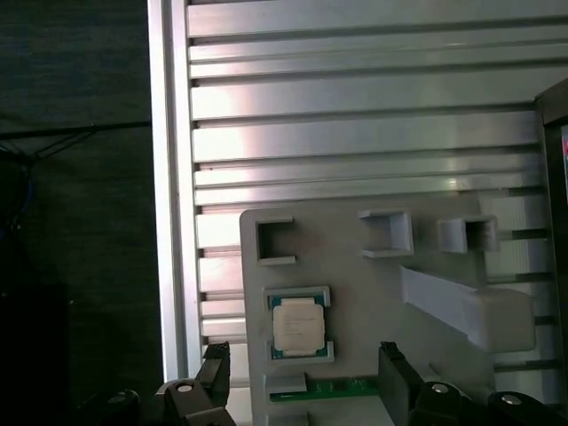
In camera coordinates, the green memory stick located at column 336, row 389 has a depth of 29 cm.
The camera sees the cpu located at column 297, row 326 at a depth of 30 cm.
The 3D distance between the cpu located at column 297, row 326 and the green memory stick located at column 336, row 389 comes to 6 cm.
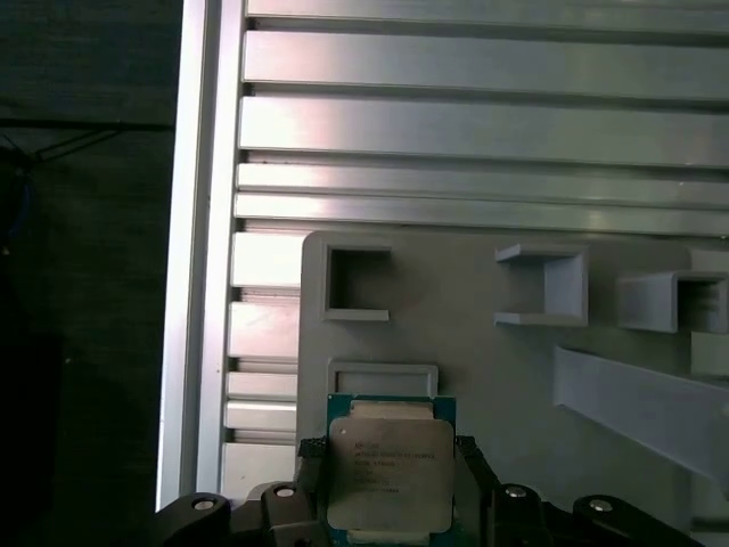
In camera coordinates, the surface at column 365, row 96 has a depth of 27 cm.
The camera sees the surface at column 324, row 156 at a depth of 26 cm.
The 3D distance between the surface at column 277, row 504 and the surface at column 76, row 416 comes to 122 cm.
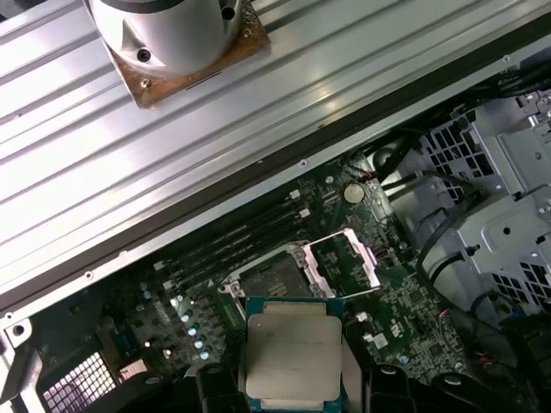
In camera coordinates, the surface at column 14, row 384 has a depth of 20 cm.
The camera sees the cpu located at column 291, row 352 at a depth of 15 cm.
The 3D distance between the cpu located at column 291, row 352 and the surface at column 332, row 249 comes to 20 cm.
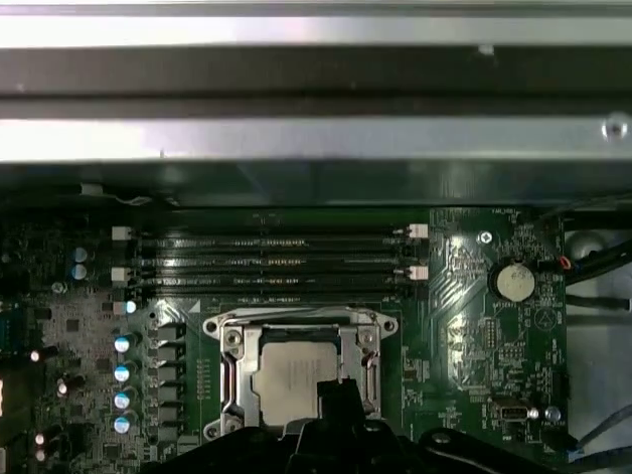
In camera coordinates, the surface at column 409, row 430 has a depth of 21 cm.
The camera sees the green motherboard located at column 469, row 329 at a depth of 21 cm.
The 3D distance between the case wall located at column 317, row 137 and the coin battery located at column 514, row 283 comes to 18 cm.
